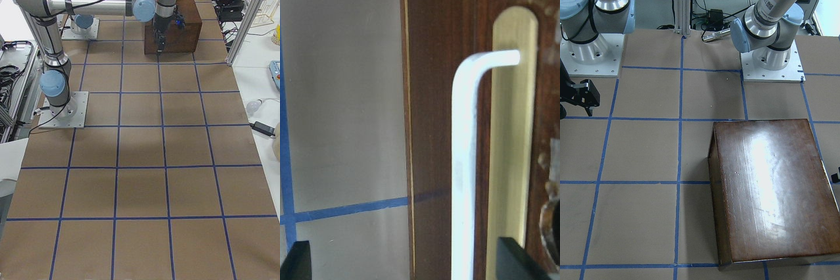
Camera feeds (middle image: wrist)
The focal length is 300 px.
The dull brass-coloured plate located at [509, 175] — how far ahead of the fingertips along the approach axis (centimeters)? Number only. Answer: 1.6
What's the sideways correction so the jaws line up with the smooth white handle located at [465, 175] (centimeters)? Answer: right: 3.4
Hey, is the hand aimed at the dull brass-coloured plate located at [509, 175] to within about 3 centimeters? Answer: no
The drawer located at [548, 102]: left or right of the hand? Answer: right
